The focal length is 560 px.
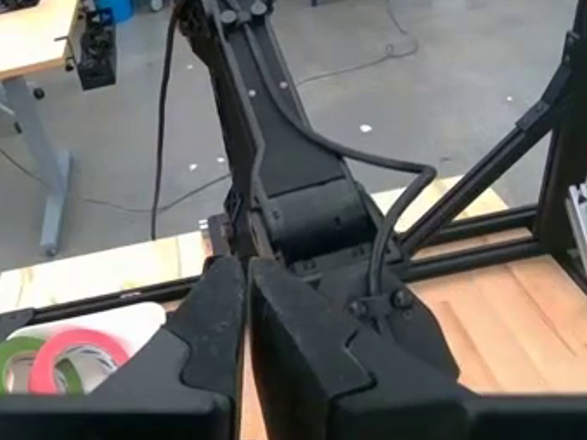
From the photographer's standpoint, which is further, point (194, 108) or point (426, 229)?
point (194, 108)

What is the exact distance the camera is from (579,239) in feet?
2.40

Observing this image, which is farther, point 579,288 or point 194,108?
point 194,108

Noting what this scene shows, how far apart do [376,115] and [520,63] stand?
0.85 meters

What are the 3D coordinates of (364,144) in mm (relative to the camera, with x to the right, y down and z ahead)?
(309, -343, 2608)

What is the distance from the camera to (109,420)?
0.04 metres

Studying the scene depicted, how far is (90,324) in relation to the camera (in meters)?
0.65

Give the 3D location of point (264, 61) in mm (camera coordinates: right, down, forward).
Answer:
(-22, -117, 410)

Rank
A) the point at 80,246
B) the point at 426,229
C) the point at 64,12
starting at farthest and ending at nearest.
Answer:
the point at 80,246 → the point at 64,12 → the point at 426,229

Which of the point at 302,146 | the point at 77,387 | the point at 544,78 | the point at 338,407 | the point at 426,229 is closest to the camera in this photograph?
the point at 338,407

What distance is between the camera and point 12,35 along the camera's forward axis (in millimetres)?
1903

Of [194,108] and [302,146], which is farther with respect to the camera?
[194,108]

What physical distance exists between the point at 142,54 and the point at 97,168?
1332 mm

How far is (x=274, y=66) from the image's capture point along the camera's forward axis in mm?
409

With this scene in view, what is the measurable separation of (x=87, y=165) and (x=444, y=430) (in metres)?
2.86

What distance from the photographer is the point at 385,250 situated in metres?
0.34

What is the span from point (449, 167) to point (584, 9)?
6.180 feet

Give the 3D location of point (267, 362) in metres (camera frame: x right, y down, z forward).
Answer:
(-0.005, 0.023, 0.093)

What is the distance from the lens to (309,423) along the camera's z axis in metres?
0.07

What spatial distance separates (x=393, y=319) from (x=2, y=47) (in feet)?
6.50

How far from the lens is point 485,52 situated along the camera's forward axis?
3.17 metres

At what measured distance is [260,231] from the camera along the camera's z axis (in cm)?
36.3

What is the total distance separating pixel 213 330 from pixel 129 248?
80.7 centimetres
